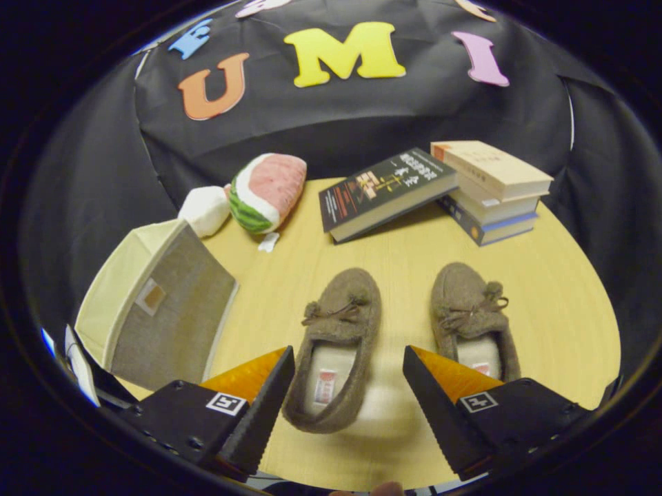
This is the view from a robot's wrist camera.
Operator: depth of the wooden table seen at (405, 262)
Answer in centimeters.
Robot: About 33.7 cm.
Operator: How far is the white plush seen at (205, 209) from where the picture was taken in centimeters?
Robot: About 47.2 cm.
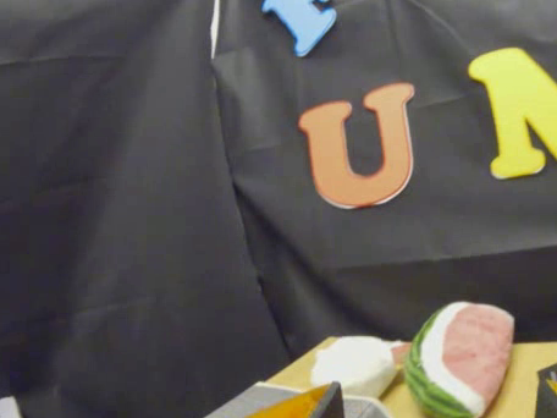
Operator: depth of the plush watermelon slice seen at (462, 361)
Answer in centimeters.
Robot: About 45.7 cm.
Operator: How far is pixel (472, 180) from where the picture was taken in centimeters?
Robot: About 75.1 cm.
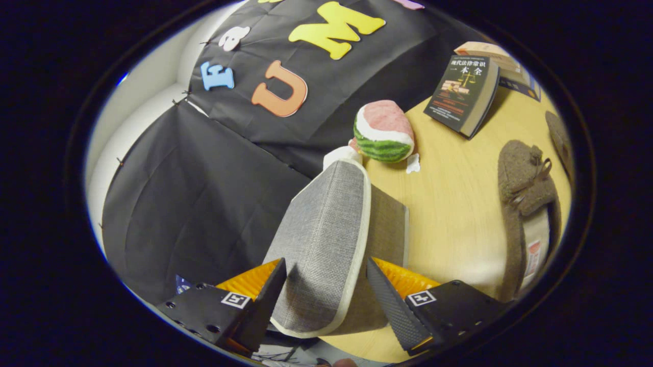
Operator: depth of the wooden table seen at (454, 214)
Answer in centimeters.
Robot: About 19.1 cm.
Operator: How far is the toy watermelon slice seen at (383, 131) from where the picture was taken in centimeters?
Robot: About 32.7 cm.
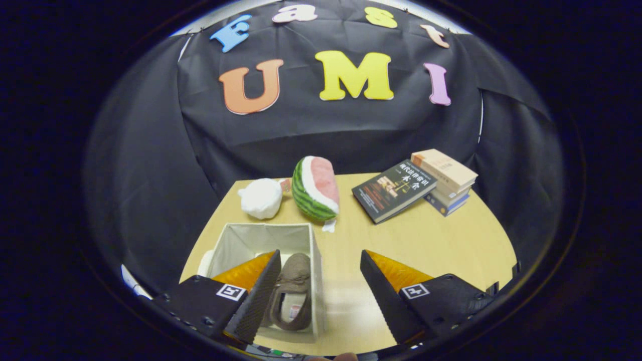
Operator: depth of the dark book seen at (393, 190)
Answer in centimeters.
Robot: About 49.9 cm.
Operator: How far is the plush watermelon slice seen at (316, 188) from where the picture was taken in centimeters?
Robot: About 45.7 cm.
